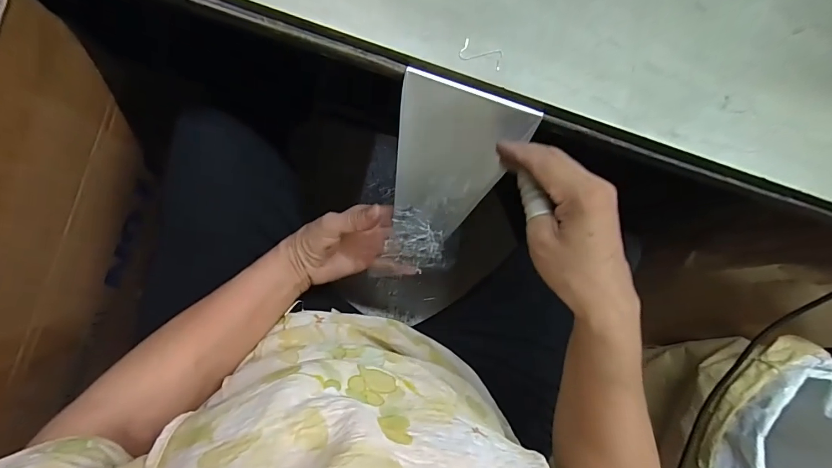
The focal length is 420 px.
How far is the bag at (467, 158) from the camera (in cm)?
40.1
